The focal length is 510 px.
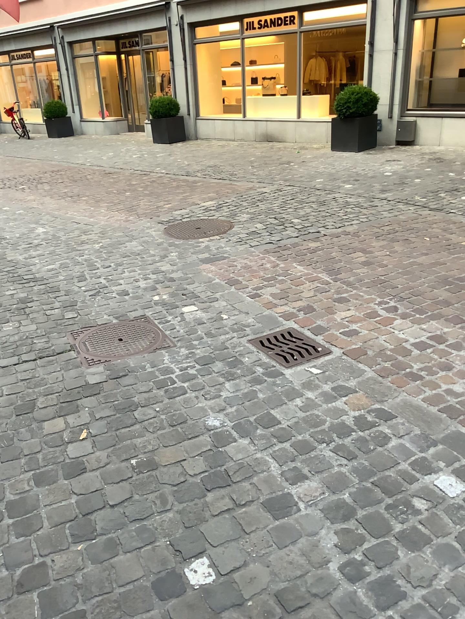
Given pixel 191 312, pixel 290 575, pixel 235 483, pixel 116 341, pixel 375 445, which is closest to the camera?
pixel 290 575

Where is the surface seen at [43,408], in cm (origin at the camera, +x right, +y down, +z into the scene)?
(-85, 48, 233)

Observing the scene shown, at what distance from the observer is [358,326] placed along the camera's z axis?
298cm

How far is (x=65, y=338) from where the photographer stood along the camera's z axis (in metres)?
3.00

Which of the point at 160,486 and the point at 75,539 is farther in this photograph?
the point at 160,486

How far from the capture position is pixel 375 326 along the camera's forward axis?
2961 millimetres

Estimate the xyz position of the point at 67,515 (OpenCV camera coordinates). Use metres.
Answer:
(-0.55, 0.71, 1.72)

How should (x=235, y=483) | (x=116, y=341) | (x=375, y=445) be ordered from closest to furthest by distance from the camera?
(x=235, y=483) → (x=375, y=445) → (x=116, y=341)

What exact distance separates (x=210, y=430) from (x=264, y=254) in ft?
8.09

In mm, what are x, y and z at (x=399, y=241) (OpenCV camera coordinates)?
(1439, -522, 4402)

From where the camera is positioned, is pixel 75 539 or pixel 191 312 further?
pixel 191 312

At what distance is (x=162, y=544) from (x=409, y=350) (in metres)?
1.63

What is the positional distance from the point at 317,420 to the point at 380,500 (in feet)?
1.62

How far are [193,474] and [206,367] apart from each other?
2.65 ft

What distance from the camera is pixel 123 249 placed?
472 cm

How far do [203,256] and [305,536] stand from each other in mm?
3077

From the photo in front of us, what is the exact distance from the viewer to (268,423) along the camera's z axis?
2.17 m

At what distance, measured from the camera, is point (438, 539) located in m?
1.56

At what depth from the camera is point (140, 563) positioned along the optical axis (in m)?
1.53

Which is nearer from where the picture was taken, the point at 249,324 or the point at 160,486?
the point at 160,486

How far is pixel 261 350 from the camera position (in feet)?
9.17

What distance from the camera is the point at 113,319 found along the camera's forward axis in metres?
3.26

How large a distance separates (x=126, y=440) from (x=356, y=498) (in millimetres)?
930
